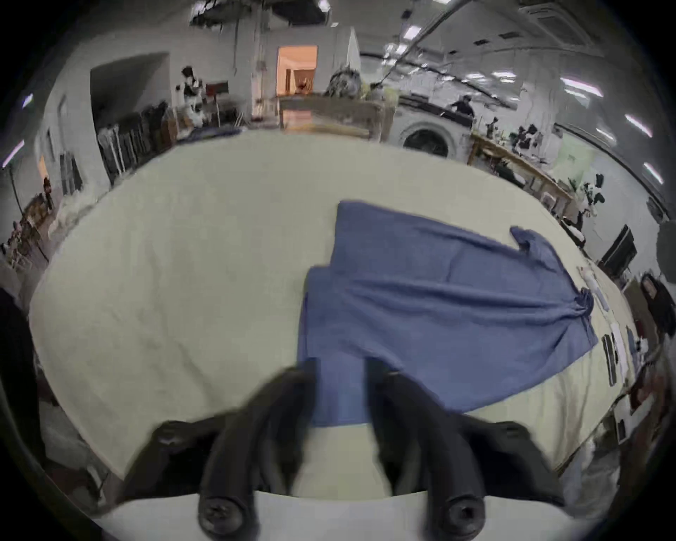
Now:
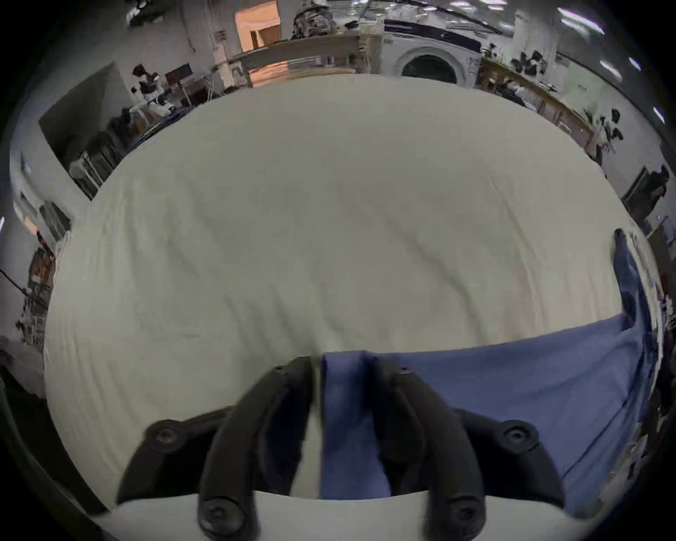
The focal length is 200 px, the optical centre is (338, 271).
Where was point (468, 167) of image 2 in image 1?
[424, 205]
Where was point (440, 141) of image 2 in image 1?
[413, 192]
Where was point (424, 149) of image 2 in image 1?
[402, 194]
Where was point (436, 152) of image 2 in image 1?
[408, 197]
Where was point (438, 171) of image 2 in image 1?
[406, 204]
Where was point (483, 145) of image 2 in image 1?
[440, 197]
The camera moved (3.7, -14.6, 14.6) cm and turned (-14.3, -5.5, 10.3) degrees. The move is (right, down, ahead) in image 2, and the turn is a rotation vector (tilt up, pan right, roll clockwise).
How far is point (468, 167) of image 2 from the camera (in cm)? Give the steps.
In image 1: (424, 205)
Lens distortion: too large to triangulate
Estimated depth ≈ 17.5 cm
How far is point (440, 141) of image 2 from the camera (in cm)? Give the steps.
In image 1: (413, 192)
Lens distortion: too large to triangulate
Estimated depth ≈ 19.8 cm
